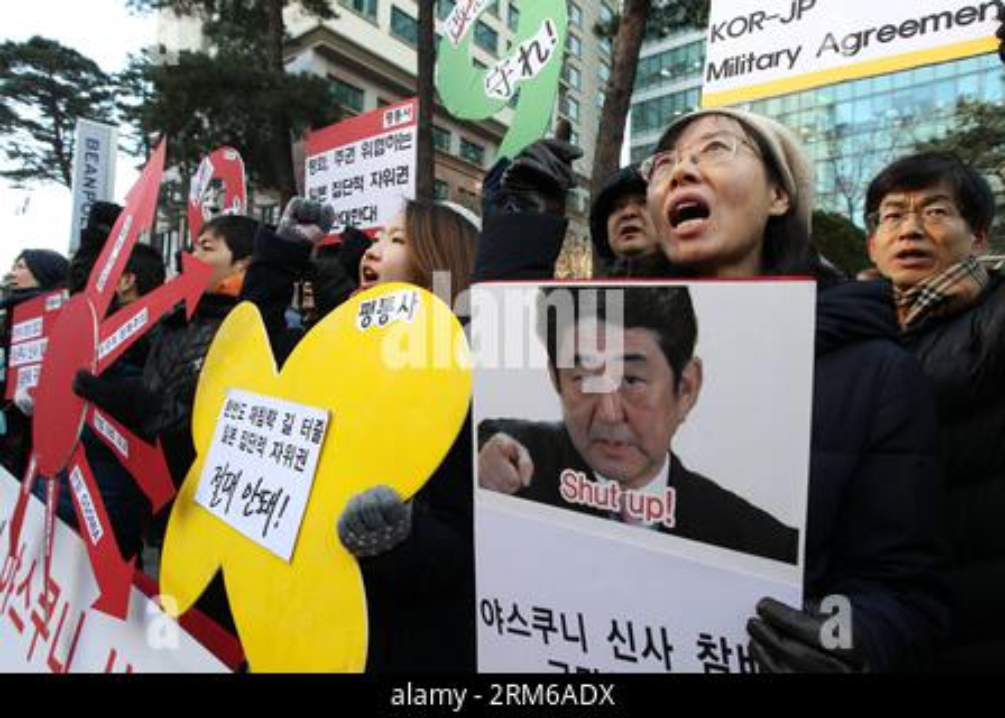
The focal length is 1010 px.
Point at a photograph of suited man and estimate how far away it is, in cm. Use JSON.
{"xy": [622, 422], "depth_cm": 114.9}
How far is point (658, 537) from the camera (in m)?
1.123
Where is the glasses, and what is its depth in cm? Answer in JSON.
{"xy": [696, 153], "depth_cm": 132.8}
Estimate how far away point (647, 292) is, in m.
1.137
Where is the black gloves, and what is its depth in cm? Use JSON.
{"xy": [799, 642], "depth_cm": 103.9}
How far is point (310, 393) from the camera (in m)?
1.519
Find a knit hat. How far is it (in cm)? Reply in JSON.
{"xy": [775, 158], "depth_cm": 131.8}
